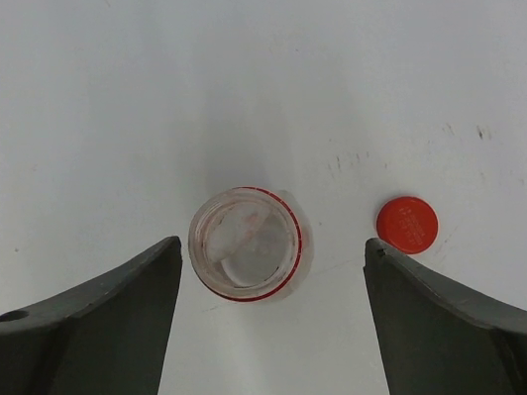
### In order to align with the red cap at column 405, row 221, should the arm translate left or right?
right

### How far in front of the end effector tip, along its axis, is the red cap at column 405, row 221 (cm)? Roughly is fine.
7 centimeters

